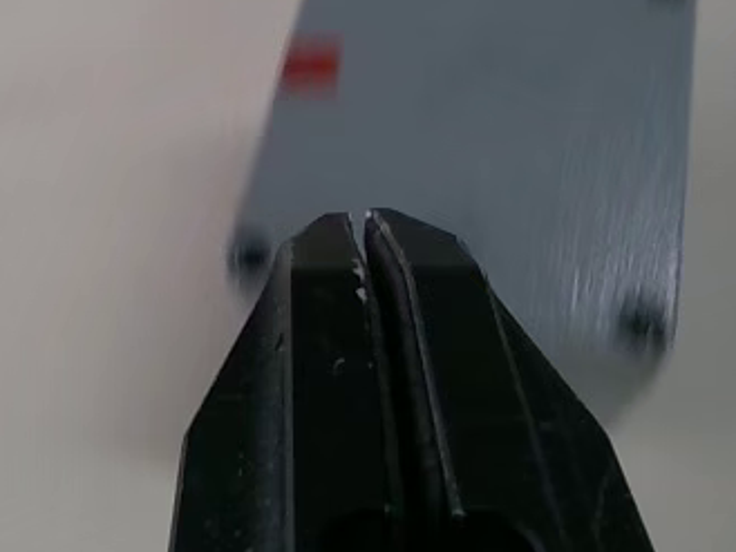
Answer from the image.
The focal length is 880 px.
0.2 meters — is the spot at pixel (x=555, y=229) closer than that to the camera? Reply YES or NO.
YES.
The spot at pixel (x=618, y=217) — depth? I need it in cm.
Approximately 14.2 centimeters.
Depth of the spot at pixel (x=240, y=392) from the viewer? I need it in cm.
Approximately 6.7 centimeters.
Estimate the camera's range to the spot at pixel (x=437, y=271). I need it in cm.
Approximately 7.6 centimeters.
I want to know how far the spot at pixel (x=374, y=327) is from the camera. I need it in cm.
Approximately 7.2 centimeters.
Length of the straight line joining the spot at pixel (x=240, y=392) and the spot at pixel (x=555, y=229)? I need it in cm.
Approximately 8.5 centimeters.
